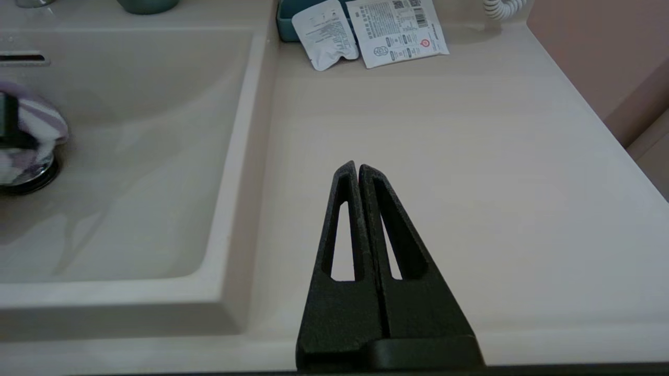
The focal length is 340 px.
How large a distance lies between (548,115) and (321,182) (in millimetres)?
268

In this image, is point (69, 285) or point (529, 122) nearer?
point (69, 285)

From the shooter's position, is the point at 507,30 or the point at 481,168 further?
the point at 507,30

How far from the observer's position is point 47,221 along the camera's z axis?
13.99 inches

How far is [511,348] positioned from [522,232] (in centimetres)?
9.8

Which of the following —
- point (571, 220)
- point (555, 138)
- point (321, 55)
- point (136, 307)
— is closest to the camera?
point (136, 307)

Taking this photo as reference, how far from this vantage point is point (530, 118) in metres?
0.365

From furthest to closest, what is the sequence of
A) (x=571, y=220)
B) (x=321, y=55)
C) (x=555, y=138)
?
1. (x=321, y=55)
2. (x=555, y=138)
3. (x=571, y=220)

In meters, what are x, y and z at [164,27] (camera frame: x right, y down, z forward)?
(-0.196, -0.188, 0.383)

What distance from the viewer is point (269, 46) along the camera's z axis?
38.6 centimetres

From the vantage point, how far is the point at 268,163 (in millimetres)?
332

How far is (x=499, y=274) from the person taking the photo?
0.258 meters

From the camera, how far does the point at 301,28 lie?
1.390ft

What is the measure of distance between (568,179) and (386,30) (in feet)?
0.900

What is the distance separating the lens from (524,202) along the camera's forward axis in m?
0.298

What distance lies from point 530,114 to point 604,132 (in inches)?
2.95

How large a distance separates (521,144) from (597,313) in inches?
6.75

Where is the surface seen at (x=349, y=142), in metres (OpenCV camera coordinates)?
(0.015, -0.050, 0.347)

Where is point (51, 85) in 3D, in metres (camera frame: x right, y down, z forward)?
(-0.355, -0.131, 0.415)

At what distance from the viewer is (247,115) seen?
302mm

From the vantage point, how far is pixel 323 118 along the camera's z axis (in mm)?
370

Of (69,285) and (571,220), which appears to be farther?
(571,220)

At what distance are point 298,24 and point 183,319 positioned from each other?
36.5cm
